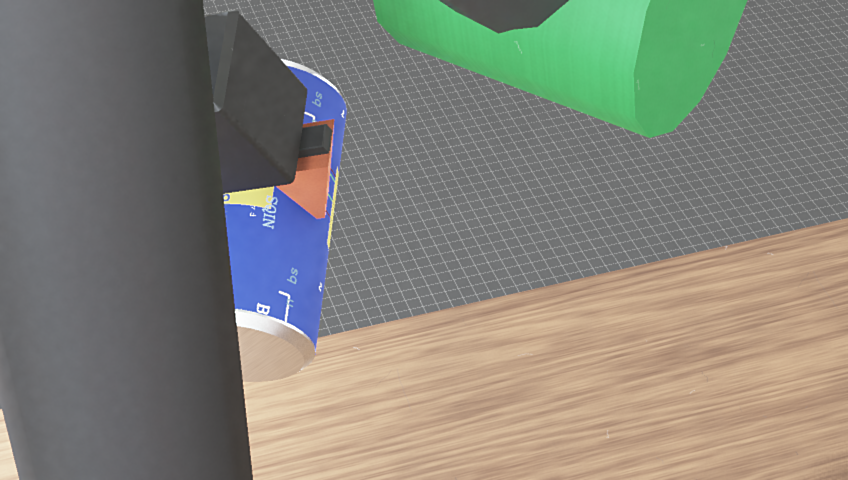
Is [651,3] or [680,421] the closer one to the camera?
[651,3]

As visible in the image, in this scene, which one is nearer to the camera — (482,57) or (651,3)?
(651,3)

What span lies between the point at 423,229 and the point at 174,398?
1.571 metres

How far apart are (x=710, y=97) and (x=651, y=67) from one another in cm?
175.4

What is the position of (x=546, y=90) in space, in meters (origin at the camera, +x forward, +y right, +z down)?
(0.454, 0.034, -0.041)

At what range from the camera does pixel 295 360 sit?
65.6 centimetres

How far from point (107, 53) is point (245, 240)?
0.332 meters

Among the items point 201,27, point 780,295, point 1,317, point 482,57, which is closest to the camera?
point 201,27

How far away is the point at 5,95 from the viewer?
1.029ft

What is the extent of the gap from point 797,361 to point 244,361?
34.0 cm

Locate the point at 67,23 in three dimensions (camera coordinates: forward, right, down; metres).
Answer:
(0.304, -0.066, -0.040)

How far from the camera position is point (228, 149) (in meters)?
0.590

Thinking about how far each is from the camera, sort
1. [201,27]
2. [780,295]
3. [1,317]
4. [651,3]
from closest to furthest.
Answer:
[201,27]
[1,317]
[651,3]
[780,295]

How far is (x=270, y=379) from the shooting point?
0.676 meters

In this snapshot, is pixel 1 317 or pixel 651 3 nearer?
pixel 1 317

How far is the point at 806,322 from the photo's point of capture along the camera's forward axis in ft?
2.928

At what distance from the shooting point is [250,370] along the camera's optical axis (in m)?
0.670

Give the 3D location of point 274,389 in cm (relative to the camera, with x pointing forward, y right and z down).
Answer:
(85.2, -7.7, 7.7)

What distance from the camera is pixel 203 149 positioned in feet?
1.142

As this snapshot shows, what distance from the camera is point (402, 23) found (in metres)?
0.464

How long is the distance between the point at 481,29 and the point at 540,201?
1.546m

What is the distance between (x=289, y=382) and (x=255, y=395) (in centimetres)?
1.9

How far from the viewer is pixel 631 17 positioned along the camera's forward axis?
16.40 inches
